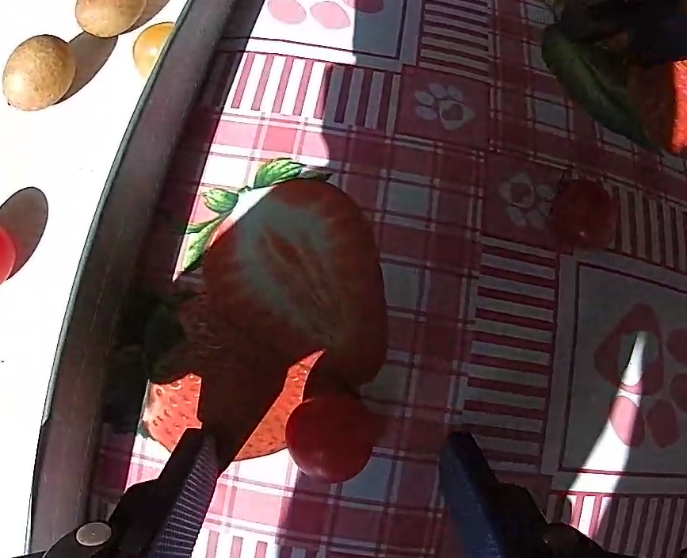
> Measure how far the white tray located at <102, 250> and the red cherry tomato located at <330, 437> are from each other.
around 0.069 metres
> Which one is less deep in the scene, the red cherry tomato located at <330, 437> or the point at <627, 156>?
the red cherry tomato located at <330, 437>
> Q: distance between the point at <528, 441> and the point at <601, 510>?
around 0.034 metres
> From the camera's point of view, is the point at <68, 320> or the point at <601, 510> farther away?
the point at <601, 510>
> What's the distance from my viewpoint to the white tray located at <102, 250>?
around 0.103 metres
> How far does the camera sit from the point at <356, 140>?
around 0.145 metres
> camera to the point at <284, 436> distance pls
around 0.122 metres
